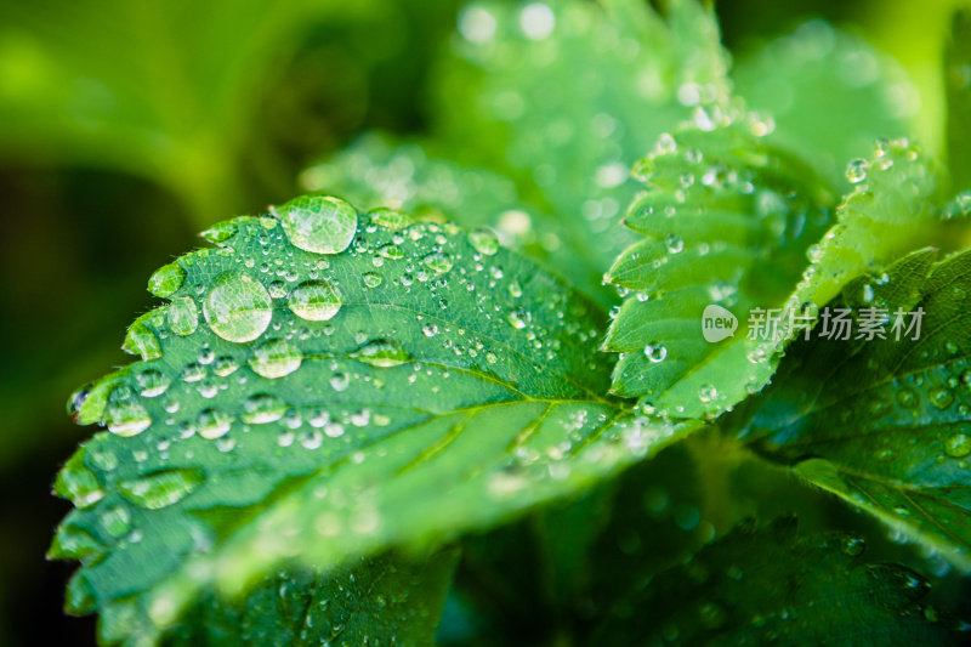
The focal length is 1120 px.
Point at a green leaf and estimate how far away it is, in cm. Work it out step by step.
Position in the image: (333, 410)
Endpoints: (61, 493), (600, 323)
Size in the image = √((600 - 61)² + (493 - 323)²) = 565 px
True size ≈ 5.0 cm
Distance = focal length × true size / size in the image = 1120 × 5.0 / 565 = 9.9 cm
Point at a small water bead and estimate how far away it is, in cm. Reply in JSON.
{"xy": [162, 487], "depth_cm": 9.4}
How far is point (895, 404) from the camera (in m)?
0.11
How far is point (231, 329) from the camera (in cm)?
10.0
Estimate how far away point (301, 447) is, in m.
0.10
